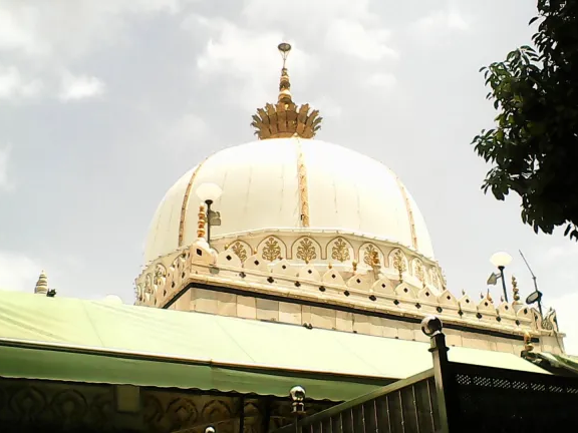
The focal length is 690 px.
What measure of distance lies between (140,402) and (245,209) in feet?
26.0

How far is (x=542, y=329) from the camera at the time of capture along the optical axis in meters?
13.4

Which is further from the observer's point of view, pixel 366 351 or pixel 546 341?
pixel 546 341

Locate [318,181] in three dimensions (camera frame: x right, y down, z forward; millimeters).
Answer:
(690, -805, 16099)

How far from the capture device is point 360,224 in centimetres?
1553

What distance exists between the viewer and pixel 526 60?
6.33m

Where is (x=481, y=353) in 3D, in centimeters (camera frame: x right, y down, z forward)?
(259, 184, 927)

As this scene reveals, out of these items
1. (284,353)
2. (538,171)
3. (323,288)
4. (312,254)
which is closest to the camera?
(538,171)

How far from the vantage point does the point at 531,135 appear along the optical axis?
6082 millimetres

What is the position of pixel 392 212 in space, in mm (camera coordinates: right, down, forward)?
(2472, -83, 16425)

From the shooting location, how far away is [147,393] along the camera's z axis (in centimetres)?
785

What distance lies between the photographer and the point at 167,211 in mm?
17013

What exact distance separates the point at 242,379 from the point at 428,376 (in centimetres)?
241

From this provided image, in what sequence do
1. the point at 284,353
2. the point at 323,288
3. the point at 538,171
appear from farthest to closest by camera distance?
the point at 323,288 > the point at 284,353 > the point at 538,171

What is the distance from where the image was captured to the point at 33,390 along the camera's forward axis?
7.19 m

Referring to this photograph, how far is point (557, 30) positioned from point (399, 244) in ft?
34.0

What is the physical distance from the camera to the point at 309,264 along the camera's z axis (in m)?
14.2

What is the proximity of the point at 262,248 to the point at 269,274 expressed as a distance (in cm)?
346

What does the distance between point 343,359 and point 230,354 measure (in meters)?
1.40

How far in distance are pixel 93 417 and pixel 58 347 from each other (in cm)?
168

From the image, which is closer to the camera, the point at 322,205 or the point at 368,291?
the point at 368,291

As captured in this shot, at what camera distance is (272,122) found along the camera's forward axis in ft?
66.6

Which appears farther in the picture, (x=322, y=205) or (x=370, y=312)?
(x=322, y=205)
